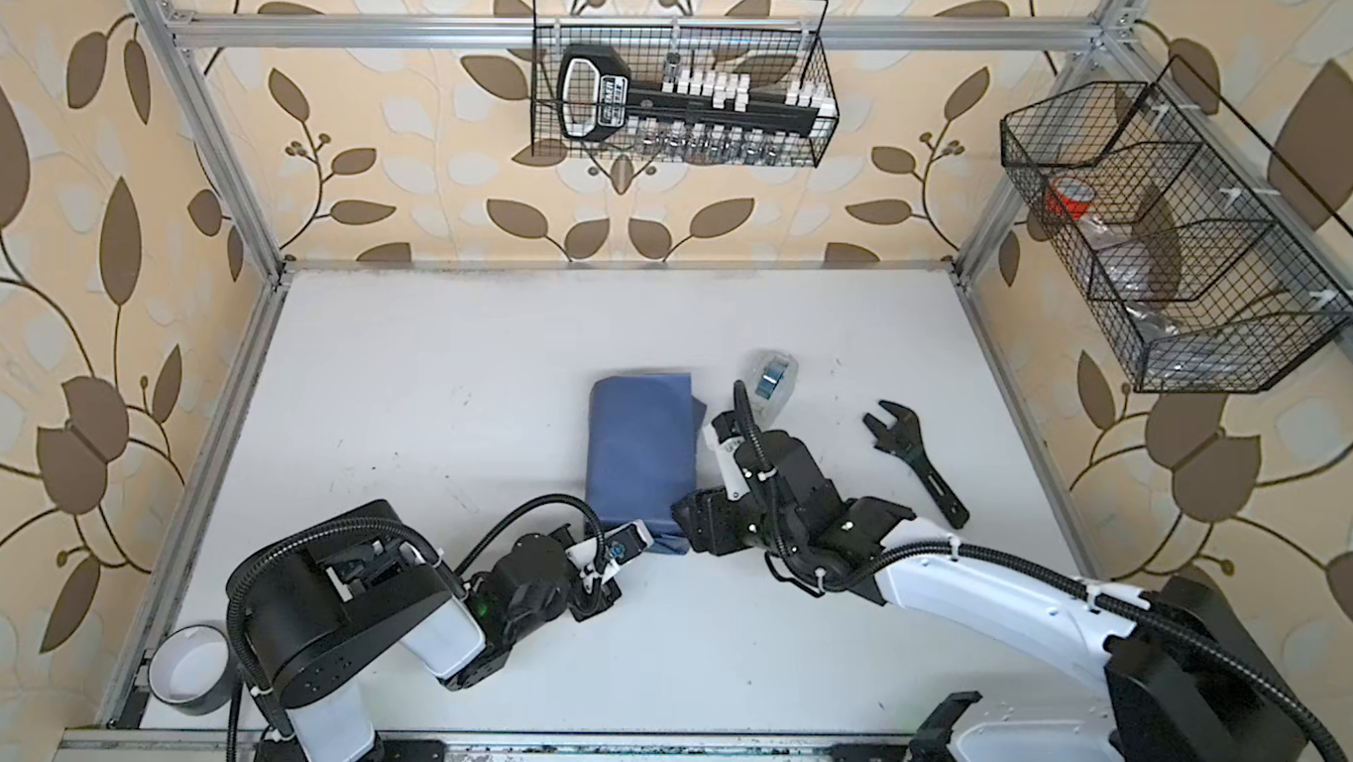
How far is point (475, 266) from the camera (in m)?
1.25
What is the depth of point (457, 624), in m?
0.61
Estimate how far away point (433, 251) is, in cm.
124.4
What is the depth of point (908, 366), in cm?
109.6
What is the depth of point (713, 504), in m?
0.76
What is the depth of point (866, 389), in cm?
107.5
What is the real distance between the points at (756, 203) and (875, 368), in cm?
31.4
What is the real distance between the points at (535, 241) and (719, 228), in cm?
30.6
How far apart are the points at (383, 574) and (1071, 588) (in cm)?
47.5
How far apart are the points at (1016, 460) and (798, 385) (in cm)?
30.1
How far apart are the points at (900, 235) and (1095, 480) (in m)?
0.46
